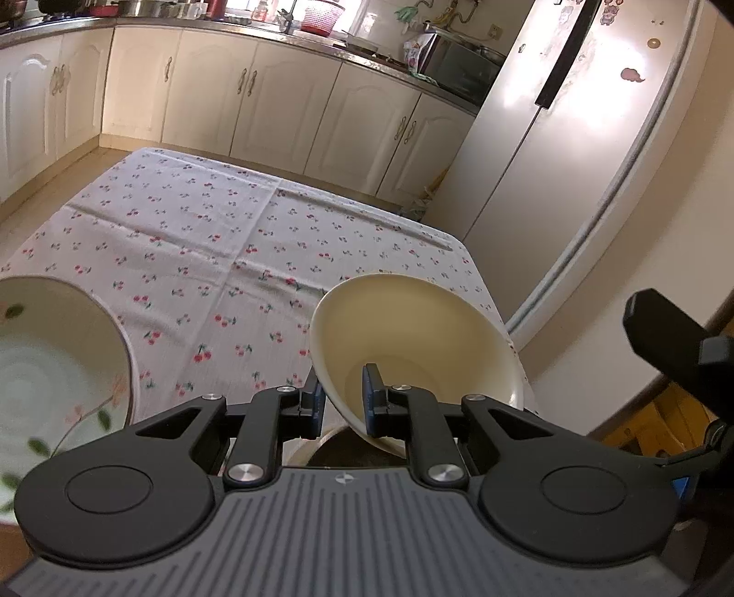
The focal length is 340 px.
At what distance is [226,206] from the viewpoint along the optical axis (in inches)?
14.03

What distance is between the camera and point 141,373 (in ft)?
0.610

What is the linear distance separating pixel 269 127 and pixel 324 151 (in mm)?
260

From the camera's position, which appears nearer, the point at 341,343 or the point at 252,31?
the point at 341,343

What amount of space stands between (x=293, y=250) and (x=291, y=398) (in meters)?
0.256

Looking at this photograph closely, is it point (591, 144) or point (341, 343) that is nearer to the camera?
point (341, 343)

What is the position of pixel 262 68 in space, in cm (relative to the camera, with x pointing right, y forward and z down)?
(-34.5, 111.5, -91.7)

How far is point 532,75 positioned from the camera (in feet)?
2.414

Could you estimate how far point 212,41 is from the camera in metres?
1.009

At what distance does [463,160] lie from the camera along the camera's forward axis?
1.096 m

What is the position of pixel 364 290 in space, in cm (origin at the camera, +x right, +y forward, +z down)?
(0.7, 16.8, -0.4)

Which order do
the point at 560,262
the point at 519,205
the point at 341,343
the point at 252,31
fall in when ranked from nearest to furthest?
the point at 341,343 → the point at 560,262 → the point at 519,205 → the point at 252,31

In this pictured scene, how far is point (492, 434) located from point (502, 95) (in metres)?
1.172

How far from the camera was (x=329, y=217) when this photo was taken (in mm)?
421

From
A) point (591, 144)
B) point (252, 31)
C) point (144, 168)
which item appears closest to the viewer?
point (144, 168)

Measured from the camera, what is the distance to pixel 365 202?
5.010 feet

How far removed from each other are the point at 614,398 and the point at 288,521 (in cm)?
43.4

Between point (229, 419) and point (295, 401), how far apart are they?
2.2cm

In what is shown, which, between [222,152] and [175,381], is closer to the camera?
[175,381]

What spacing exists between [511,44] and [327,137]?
1.211 metres

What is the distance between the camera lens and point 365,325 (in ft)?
0.552

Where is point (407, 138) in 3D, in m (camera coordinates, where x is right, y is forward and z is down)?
(0.248, 1.334, -0.677)

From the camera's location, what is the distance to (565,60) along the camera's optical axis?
1.915 ft
